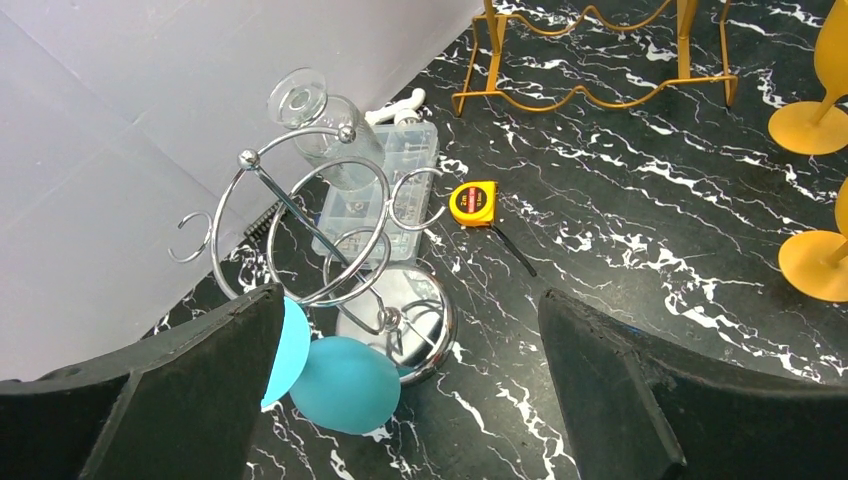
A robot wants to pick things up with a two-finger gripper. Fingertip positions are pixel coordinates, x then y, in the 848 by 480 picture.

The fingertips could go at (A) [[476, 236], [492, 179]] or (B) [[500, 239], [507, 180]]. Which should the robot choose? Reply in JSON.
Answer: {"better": "A", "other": "misses"}

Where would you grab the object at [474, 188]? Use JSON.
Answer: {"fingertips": [[444, 208], [504, 206]]}

